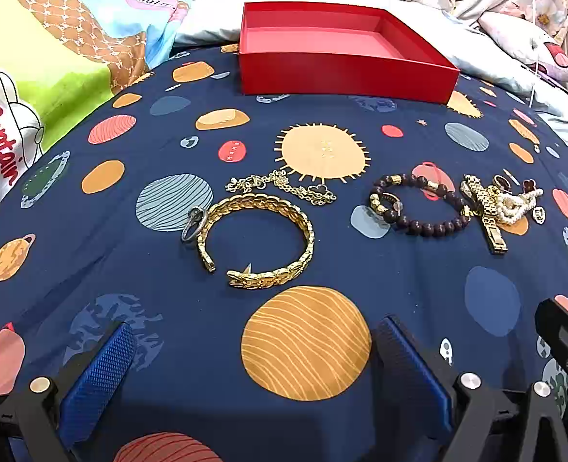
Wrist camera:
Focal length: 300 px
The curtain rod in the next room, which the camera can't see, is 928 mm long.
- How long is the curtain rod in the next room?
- The curtain rod in the next room is 928 mm long.
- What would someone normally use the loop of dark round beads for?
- wearing on the wrist
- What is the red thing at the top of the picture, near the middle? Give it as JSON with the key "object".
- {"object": "open box"}
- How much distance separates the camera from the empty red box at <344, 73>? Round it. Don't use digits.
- Twenty-six centimetres
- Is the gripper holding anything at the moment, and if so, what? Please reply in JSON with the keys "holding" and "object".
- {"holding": false, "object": null}
